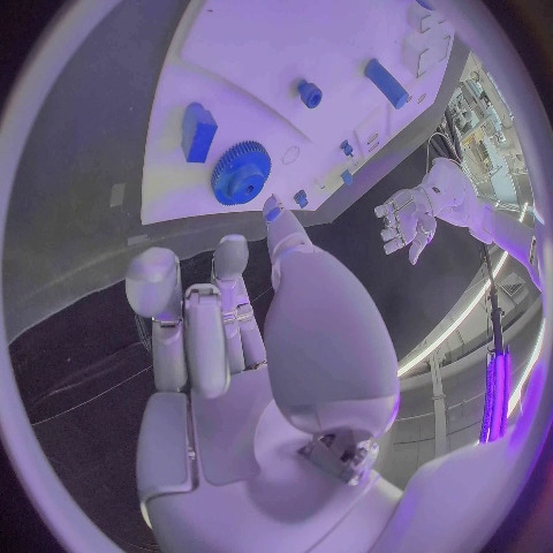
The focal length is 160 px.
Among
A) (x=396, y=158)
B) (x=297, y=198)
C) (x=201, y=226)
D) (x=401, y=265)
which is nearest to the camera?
(x=201, y=226)

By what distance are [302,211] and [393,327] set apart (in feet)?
3.560

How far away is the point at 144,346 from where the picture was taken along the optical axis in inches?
18.49

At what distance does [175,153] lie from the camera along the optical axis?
0.084m

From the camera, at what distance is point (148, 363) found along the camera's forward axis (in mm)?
460

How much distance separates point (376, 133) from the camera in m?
0.174

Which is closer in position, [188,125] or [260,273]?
[188,125]

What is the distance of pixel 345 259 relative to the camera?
92.8cm

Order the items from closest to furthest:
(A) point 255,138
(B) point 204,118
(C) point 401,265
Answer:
(B) point 204,118
(A) point 255,138
(C) point 401,265

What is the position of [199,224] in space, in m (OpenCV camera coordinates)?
(-0.090, -0.053, 0.179)

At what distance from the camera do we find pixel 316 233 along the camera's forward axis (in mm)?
951

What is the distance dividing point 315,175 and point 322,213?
0.277m

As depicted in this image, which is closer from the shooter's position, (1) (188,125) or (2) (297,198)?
(1) (188,125)

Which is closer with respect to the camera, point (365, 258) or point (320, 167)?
point (320, 167)

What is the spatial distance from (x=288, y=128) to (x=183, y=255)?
0.631ft

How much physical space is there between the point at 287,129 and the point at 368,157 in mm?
231

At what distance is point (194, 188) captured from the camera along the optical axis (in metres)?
0.121

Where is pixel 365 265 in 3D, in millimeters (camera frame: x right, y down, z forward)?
(614, -56, 902)

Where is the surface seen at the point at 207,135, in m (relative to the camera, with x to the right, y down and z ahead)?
(-0.034, -0.060, 0.065)

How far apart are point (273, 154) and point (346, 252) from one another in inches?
35.98

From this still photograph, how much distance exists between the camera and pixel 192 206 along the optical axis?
139 millimetres

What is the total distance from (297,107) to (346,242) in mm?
933

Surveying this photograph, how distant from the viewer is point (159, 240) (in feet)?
0.493
